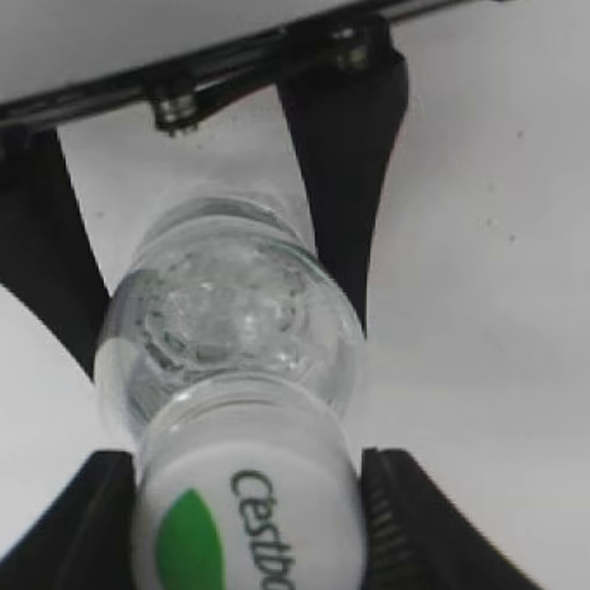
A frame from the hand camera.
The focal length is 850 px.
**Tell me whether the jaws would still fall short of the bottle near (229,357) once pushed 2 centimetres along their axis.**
yes

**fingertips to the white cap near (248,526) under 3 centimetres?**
yes

